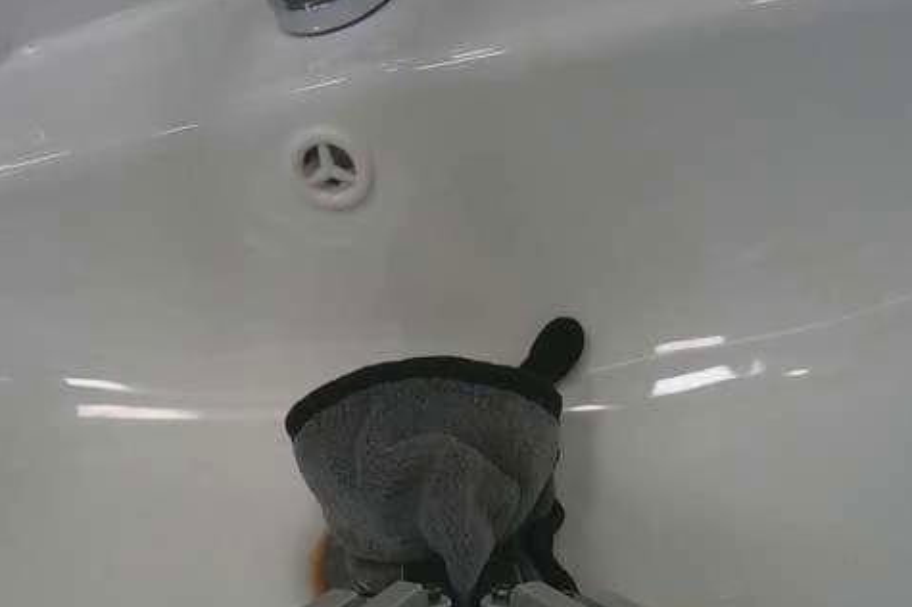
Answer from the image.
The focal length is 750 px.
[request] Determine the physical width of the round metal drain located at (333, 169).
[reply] 0.028 meters
